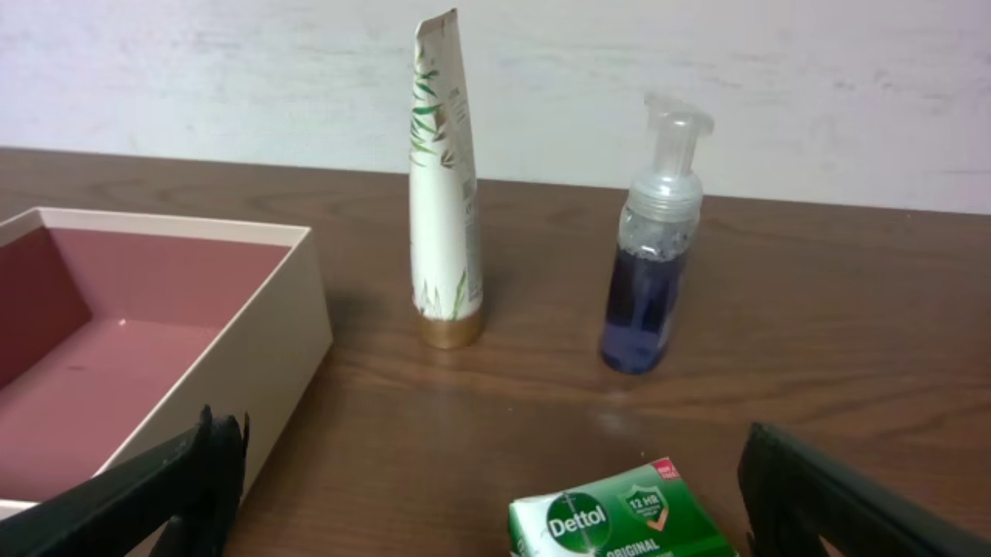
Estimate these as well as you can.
offset from gripper axis to the green soap carton @ (630, 515) (cm):
5.5 to the right, 9.7 down
the green soap carton @ (630, 515) depth along approach from the jaw tips (cm):
6.9
required lateral move for the spray bottle @ (658, 218):
right
